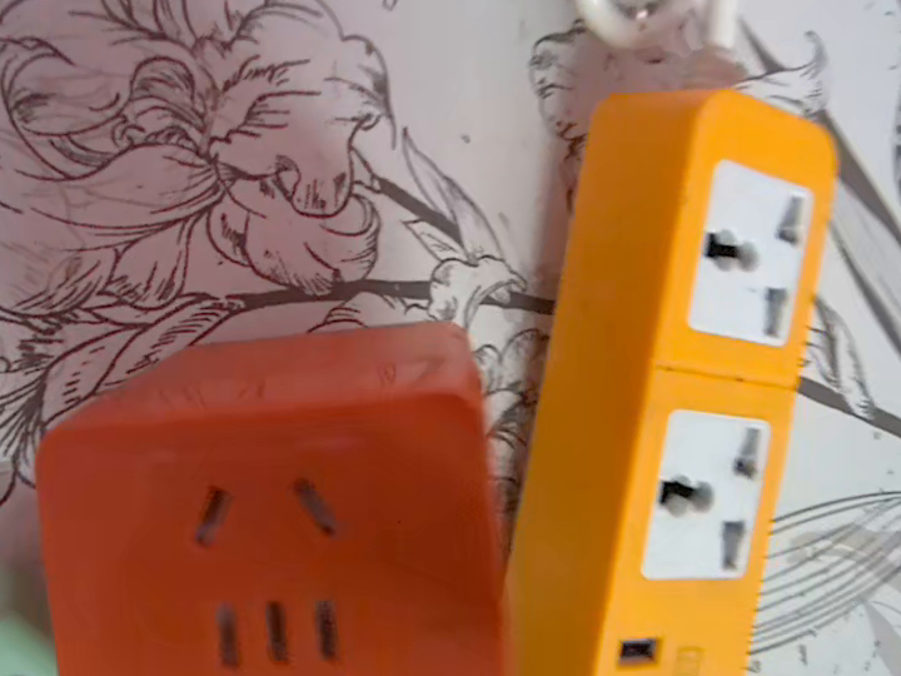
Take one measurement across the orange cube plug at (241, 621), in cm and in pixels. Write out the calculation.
True size ≈ 5.3 cm
Edges: (57, 639), (503, 596)
Size in the image = sqrt((503 - 57)^2 + (639 - 596)^2) = 448 px
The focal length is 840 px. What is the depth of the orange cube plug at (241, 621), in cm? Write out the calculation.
Depth = focal length * true size / size in the image = 840 * 5.3 / 448 = 9.9 cm
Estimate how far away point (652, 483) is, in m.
0.17
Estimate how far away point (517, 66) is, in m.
0.20
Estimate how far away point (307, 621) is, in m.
0.10
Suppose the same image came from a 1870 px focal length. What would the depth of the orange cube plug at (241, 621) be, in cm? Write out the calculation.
Depth = focal length * true size / size in the image = 1870 * 5.3 / 448 = 22.1 cm
